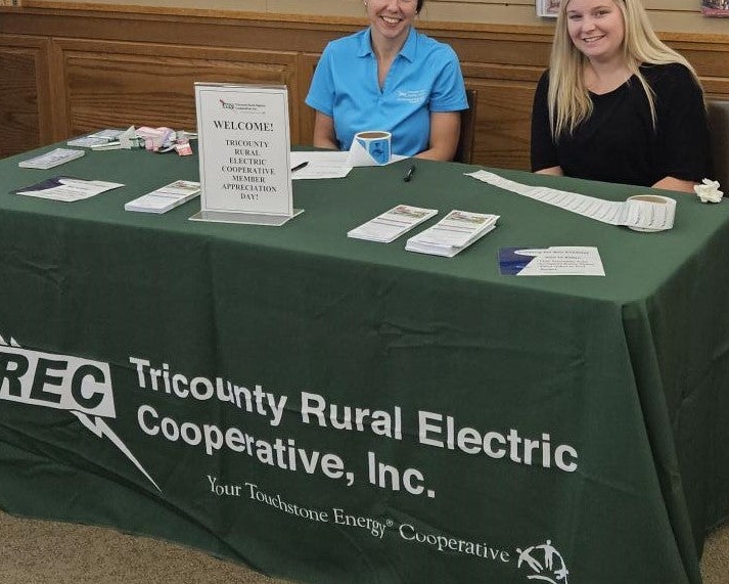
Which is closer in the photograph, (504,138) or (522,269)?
(522,269)

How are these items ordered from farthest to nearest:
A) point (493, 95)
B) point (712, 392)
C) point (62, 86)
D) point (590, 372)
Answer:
point (62, 86)
point (493, 95)
point (712, 392)
point (590, 372)

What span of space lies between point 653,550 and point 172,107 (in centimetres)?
307

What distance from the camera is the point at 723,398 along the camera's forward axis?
267 centimetres

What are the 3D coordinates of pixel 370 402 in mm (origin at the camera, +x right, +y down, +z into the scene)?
(12, 220, 2428)

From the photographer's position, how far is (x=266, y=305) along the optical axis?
249 cm

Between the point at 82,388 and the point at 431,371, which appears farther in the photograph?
the point at 82,388

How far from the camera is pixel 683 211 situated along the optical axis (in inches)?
103

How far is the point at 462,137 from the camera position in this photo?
3619 millimetres

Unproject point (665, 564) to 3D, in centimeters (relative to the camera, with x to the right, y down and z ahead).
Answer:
(53, 48, 217)

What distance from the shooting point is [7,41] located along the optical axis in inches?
194

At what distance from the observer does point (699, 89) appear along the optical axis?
3.22m

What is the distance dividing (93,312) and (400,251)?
2.50ft

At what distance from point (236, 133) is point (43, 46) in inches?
102

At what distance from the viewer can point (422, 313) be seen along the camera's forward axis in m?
2.31

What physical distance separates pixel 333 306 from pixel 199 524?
707 millimetres

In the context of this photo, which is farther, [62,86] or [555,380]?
[62,86]

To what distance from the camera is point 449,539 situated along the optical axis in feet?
7.97

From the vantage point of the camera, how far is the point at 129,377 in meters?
2.73

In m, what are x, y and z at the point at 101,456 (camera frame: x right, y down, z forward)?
(-0.62, 0.39, 2.87)

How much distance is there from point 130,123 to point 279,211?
2415 millimetres

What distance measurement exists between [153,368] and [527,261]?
89 centimetres

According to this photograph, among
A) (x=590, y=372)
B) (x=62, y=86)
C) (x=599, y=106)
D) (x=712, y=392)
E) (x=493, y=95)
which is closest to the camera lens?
(x=590, y=372)
